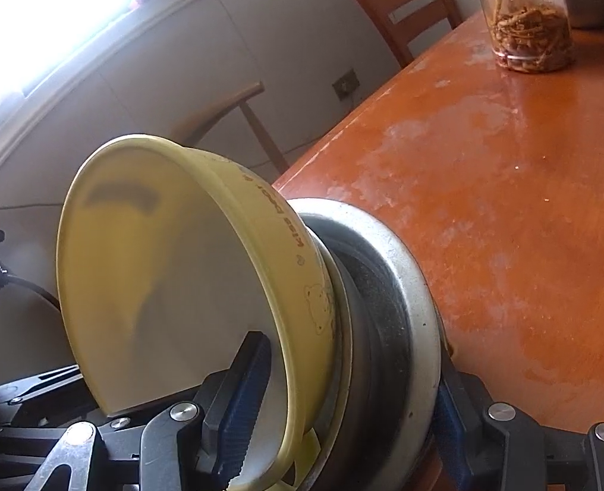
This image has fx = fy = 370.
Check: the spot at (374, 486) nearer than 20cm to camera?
yes
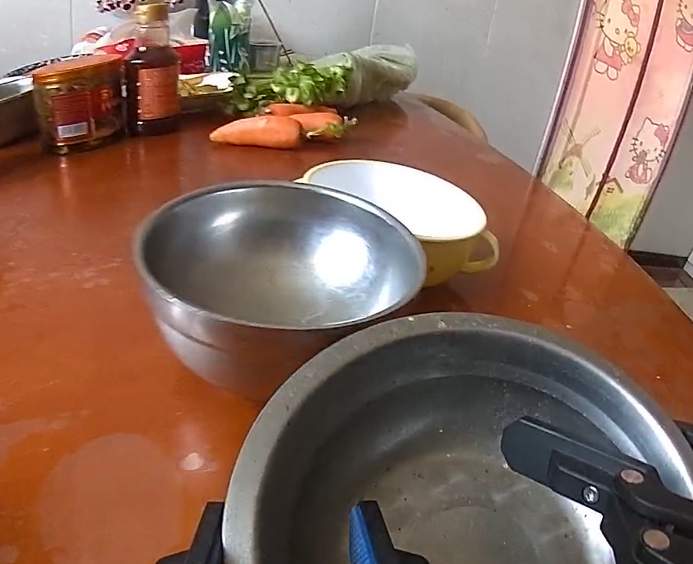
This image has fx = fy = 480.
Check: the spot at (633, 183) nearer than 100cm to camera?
no
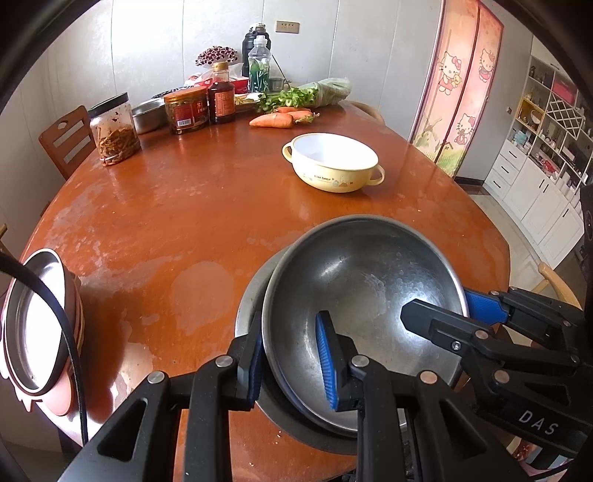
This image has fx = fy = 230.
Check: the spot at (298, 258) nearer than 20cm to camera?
yes
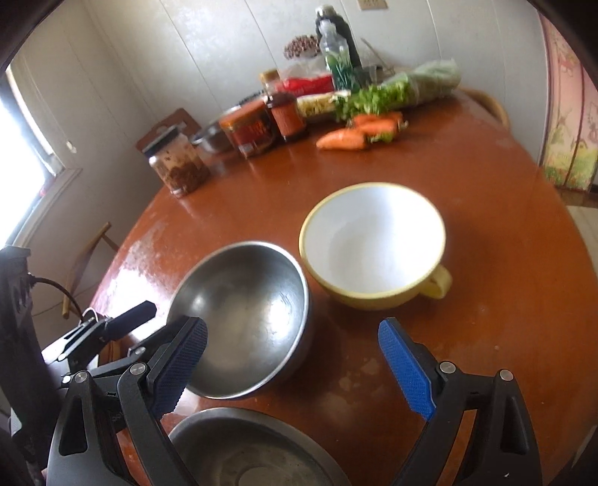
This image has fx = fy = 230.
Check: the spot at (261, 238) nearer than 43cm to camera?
yes
